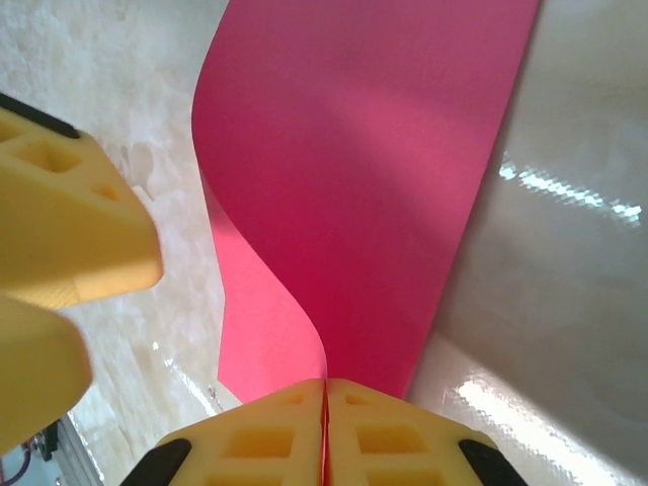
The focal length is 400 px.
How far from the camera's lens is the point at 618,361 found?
0.261 feet

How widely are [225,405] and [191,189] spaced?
100 millimetres

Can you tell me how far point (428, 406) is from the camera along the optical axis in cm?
11.0

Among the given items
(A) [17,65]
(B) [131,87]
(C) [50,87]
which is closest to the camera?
(B) [131,87]

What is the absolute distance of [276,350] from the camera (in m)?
0.147

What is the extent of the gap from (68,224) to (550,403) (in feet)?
0.347

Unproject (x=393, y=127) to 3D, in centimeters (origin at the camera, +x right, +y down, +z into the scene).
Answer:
(1.8, -3.2, 10.6)

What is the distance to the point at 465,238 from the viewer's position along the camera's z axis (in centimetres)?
9.7

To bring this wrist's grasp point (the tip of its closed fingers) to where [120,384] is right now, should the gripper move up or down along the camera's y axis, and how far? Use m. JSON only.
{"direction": "down", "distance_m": 0.058}

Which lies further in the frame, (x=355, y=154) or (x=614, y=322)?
(x=355, y=154)

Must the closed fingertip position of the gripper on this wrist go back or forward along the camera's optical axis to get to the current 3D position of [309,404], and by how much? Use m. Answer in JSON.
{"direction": "back", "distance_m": 0.017}

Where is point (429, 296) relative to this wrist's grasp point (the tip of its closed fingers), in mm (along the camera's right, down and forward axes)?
(27, -22, 12)

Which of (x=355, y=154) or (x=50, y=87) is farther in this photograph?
(x=50, y=87)

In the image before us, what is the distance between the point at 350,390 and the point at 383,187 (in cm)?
5.5

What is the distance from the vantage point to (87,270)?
0.071 meters

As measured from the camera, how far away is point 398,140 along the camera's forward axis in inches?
4.16

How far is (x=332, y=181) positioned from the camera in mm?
122

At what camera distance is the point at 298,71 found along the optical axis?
12.5 cm

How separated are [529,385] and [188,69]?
0.549 ft

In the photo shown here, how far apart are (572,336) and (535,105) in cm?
5.0

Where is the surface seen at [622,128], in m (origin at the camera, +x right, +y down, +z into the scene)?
(0.056, -0.023, 0.075)

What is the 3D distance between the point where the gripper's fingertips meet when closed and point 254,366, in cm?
7.4

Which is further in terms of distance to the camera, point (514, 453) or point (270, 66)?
point (270, 66)

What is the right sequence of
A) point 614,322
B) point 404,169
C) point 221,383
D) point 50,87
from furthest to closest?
point 50,87, point 221,383, point 404,169, point 614,322

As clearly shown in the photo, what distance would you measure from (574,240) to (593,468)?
5.0 cm

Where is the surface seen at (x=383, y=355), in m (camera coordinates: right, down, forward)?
(0.017, 0.032, 0.117)

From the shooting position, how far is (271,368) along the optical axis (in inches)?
5.98
